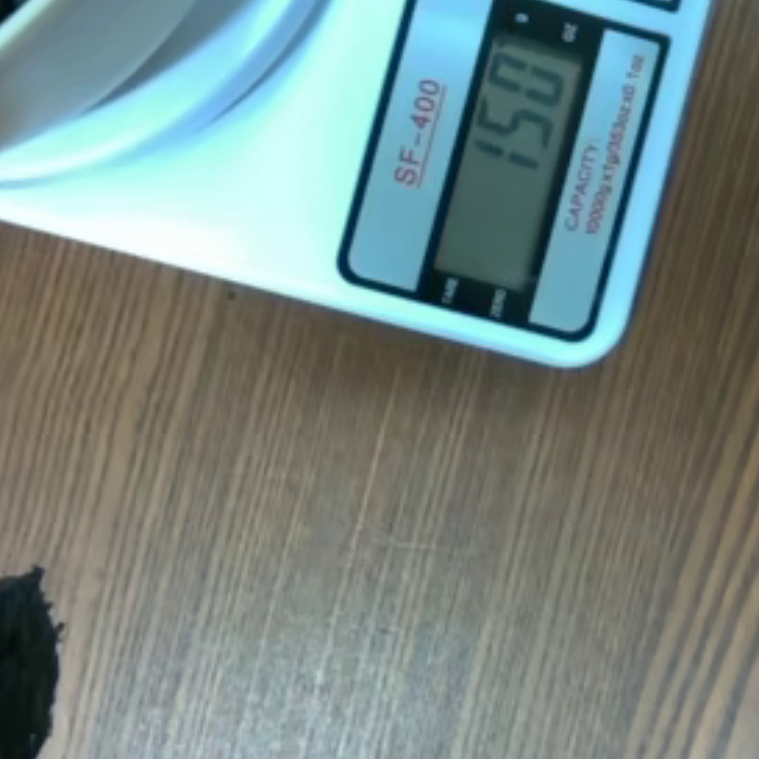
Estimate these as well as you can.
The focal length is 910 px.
open gripper how much for the display at [512, 148] (mm)?
=> 20 millimeters
Determine the length of the display at [512, 148].
a. 34 millimeters
b. 50 millimeters
=> b. 50 millimeters
please estimate depth for the display at [512, 148]
a. 304 millimeters
b. 188 millimeters
=> b. 188 millimeters
How far is the white bowl at [62, 51] from me, looking through this camera?
a. 114 millimeters
b. 59 millimeters
c. 30 millimeters
d. 222 millimeters
=> a. 114 millimeters
